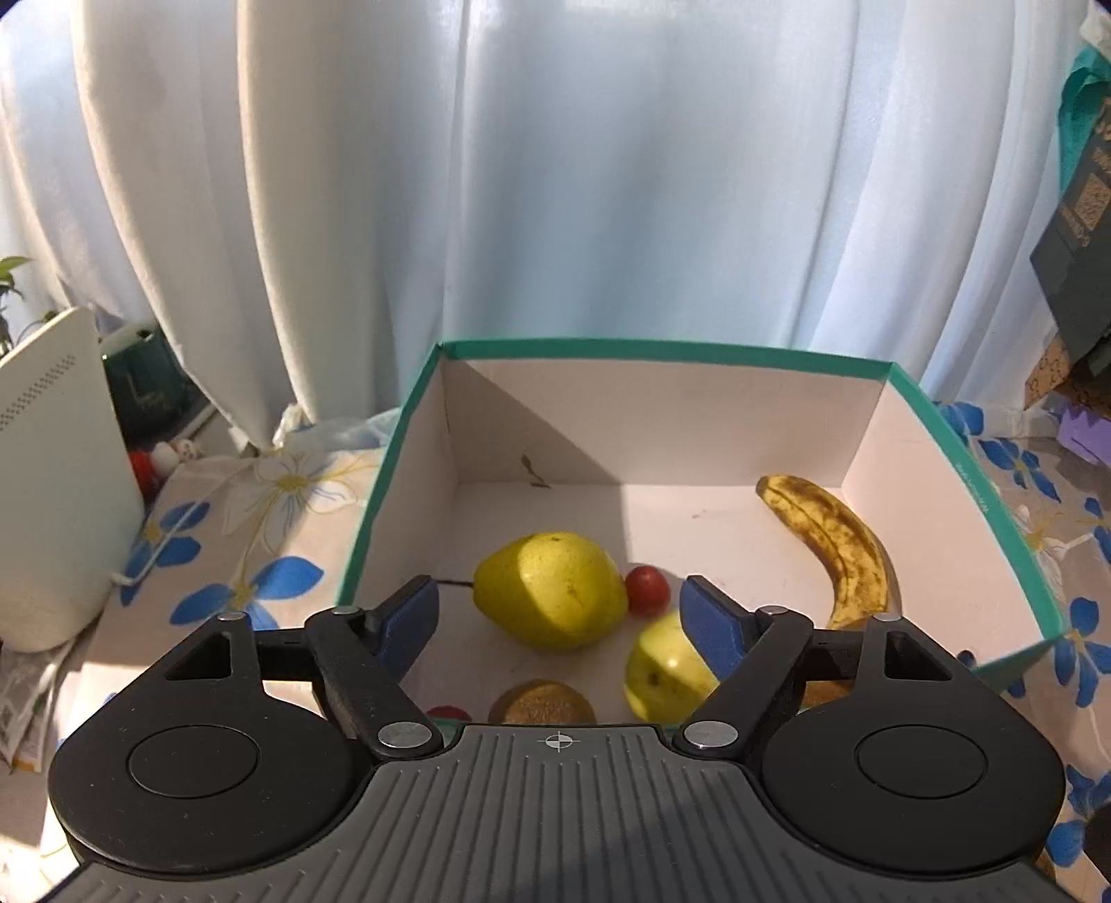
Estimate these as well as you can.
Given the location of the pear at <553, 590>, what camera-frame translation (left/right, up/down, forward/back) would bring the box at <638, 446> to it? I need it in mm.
left: 53, then down: 64, then back: 110
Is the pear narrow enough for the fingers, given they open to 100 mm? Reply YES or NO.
YES
